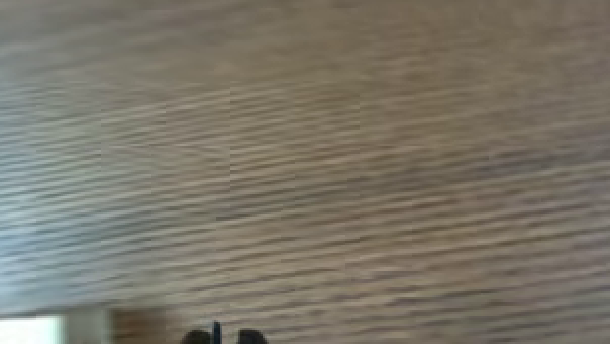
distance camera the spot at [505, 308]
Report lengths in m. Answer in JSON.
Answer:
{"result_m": 0.163}
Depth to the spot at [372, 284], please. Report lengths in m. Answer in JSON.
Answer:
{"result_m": 0.166}
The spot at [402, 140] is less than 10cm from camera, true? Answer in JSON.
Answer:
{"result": false}
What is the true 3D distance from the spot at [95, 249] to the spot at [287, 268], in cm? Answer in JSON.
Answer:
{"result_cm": 5.1}
